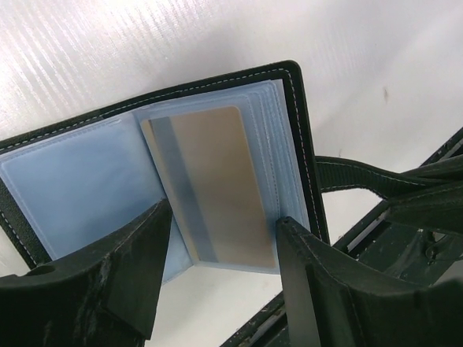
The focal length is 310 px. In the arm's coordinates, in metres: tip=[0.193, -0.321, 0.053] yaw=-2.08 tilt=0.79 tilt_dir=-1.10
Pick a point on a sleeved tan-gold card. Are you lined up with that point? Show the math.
Sleeved tan-gold card: pixel (215, 185)
Going straight down, the gripper lands at: (217, 219)
Offset right in the image ≈ -0.002 m
Offset up in the image ≈ 0.018 m
Image right, in the arm's axes = (cos(yaw), sin(yaw)) = (cos(-2.08), sin(-2.08)) = (-0.487, -0.873)
Image up, in the arm's axes = (-sin(yaw), cos(yaw)) = (0.873, -0.487)
Move = offset right * image right + offset up * image up = -0.002 * (-0.487, -0.873) + 0.018 * (0.873, -0.487) = (0.017, -0.007) m
Target = tip + move = (0.193, -0.321) + (0.017, -0.007) = (0.210, -0.328) m
Distance to move = sqrt(0.017^2 + (-0.007)^2) = 0.018 m
Lined up (within 0.02 m)? 0.018 < 0.02, so yes
